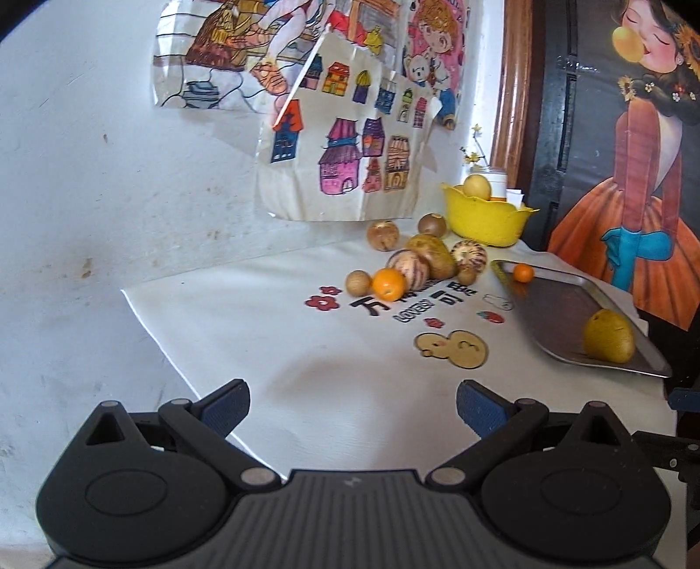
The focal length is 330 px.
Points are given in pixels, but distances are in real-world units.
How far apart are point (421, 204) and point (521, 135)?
1.059ft

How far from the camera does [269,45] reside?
269 millimetres

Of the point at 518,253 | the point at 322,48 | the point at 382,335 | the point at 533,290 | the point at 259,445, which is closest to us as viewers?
the point at 259,445

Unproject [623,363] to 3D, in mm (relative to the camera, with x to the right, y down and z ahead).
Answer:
(266, 58, 234)

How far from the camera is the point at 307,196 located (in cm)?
39.8

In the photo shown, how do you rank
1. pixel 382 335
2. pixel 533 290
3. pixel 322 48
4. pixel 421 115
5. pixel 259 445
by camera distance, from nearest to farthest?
pixel 259 445
pixel 382 335
pixel 322 48
pixel 533 290
pixel 421 115

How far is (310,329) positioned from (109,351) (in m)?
0.227

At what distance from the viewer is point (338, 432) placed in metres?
0.167

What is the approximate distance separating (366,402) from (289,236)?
0.931 ft

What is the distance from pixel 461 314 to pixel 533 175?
2.488 feet

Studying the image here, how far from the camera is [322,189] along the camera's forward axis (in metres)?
0.418

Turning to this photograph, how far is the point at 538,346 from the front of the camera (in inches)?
10.99

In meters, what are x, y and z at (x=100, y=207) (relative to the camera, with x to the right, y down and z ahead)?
(-0.229, -0.088, 0.219)

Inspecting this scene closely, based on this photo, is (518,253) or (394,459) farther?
(518,253)

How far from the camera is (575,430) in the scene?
0.217 feet

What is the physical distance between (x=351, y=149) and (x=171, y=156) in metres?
0.256

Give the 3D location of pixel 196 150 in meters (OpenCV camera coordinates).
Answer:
(-0.158, -0.155, 0.274)

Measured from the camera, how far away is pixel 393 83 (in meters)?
0.432

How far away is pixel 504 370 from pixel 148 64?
1.359ft

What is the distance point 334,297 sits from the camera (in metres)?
0.315

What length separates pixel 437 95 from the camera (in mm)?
540

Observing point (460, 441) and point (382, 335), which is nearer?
point (460, 441)

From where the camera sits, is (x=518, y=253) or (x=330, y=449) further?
(x=518, y=253)
